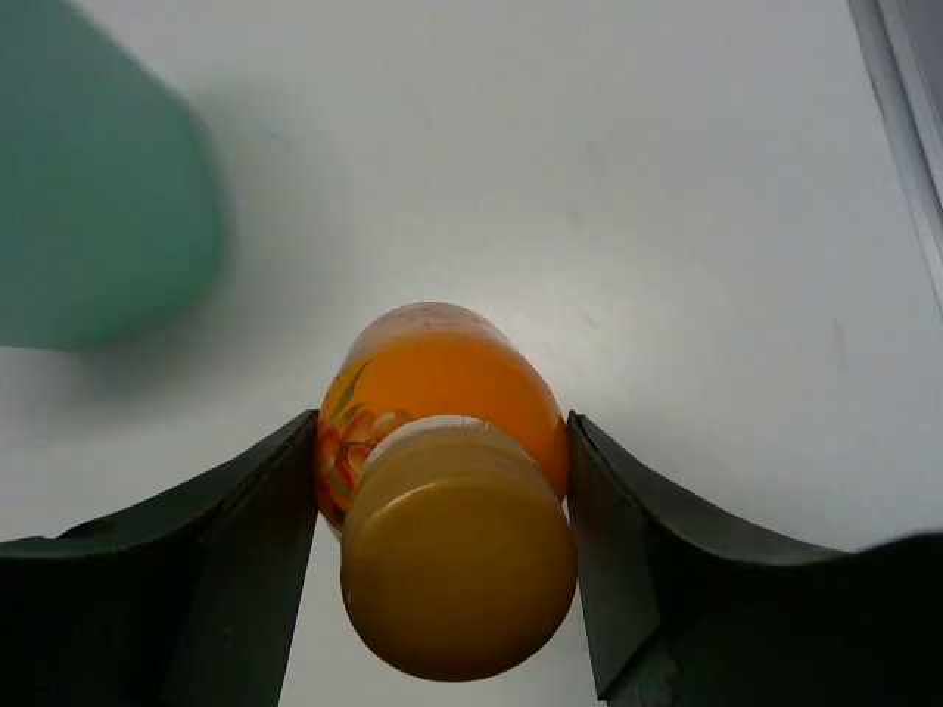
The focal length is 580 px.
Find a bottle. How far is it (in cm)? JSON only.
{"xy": [444, 449], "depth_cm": 9.8}
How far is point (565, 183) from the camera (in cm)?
35.8
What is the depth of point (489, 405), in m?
0.122
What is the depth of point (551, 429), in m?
0.130
